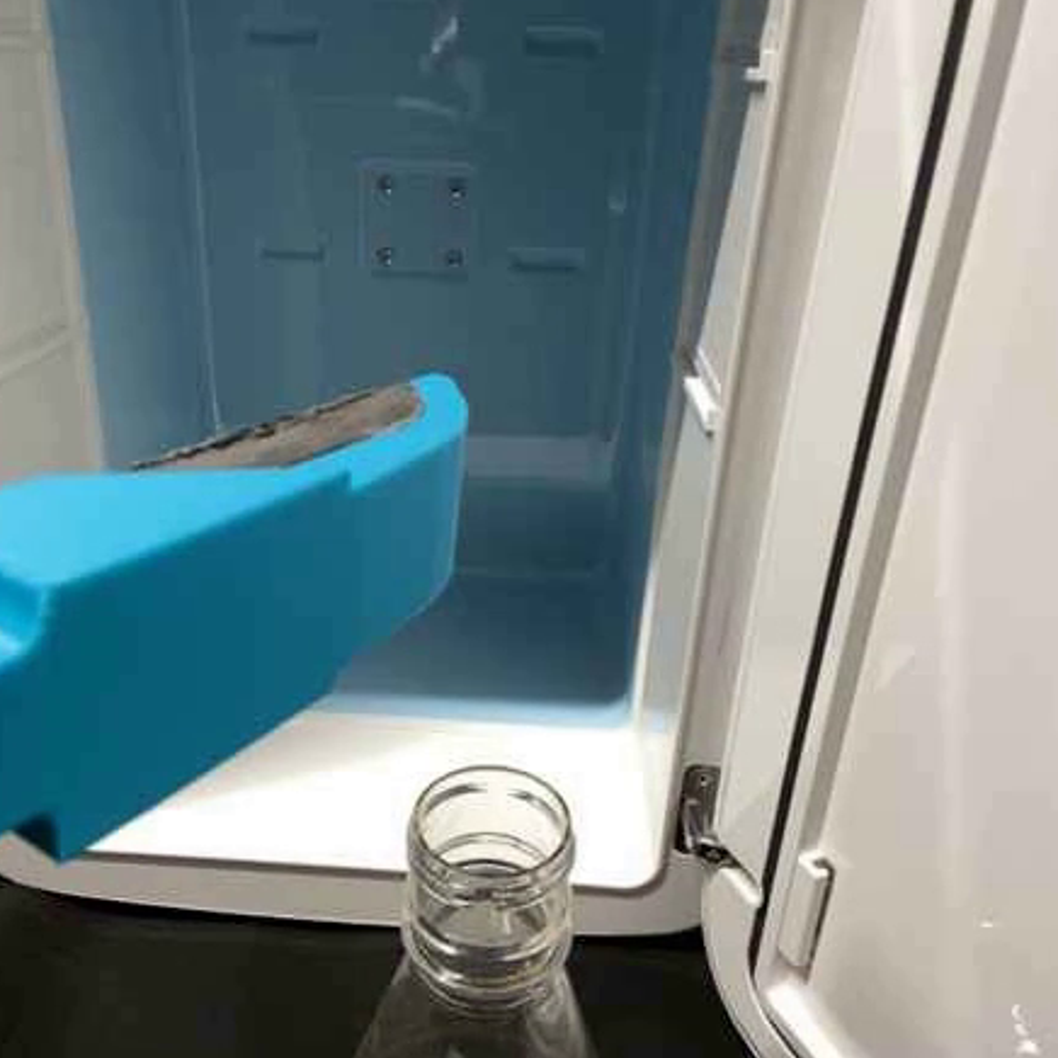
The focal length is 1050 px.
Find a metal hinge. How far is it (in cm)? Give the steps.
Location: (697, 792)
Endpoints: (702, 765), (702, 860)
Size in pixels = 860 - 765 = 95 px
Actual size ~ 2.9 cm
Depth = focal length * actual size / size in pixels = 1050 * 2.9 / 95 = 32.1 cm
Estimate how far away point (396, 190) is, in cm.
42.7
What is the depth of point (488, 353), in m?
0.46
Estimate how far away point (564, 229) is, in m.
0.43
